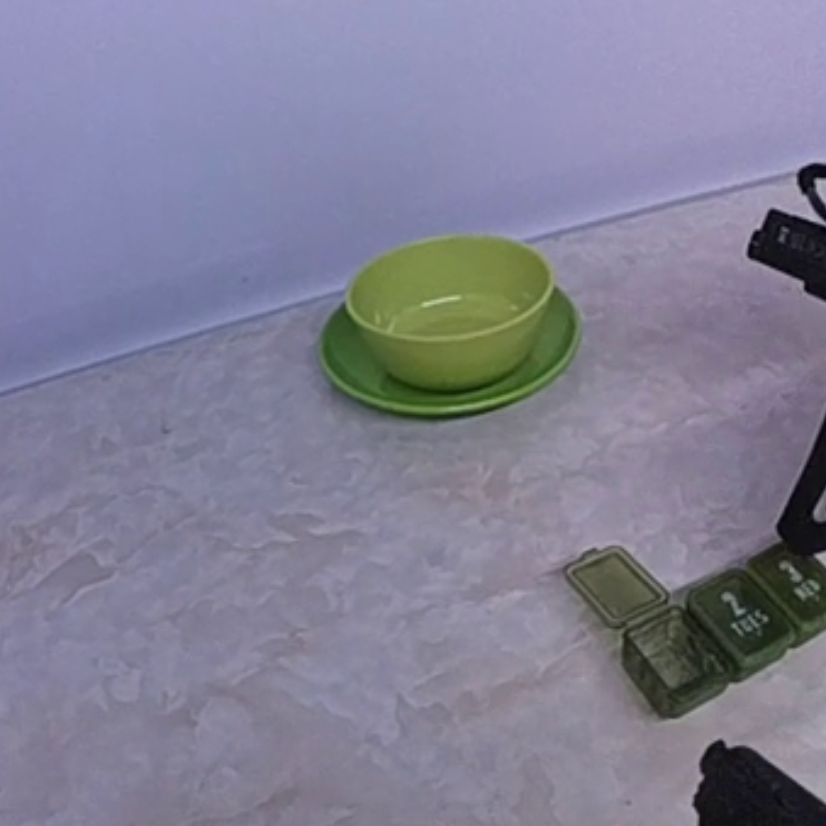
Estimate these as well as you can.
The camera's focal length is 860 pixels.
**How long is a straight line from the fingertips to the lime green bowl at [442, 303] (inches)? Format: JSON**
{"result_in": 16.8}

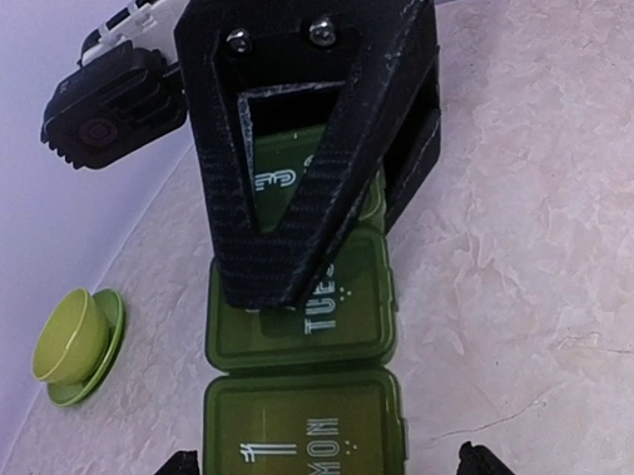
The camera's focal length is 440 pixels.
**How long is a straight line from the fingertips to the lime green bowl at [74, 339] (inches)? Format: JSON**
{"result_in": 14.4}

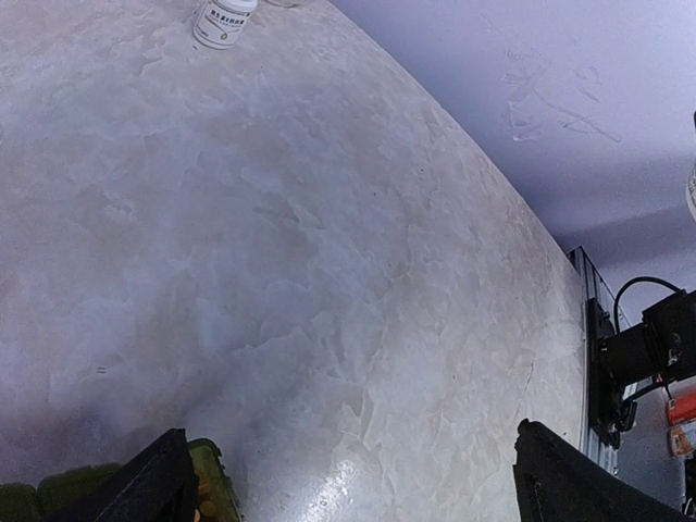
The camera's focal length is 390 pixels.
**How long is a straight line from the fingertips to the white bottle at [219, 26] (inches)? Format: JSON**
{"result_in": 10.1}

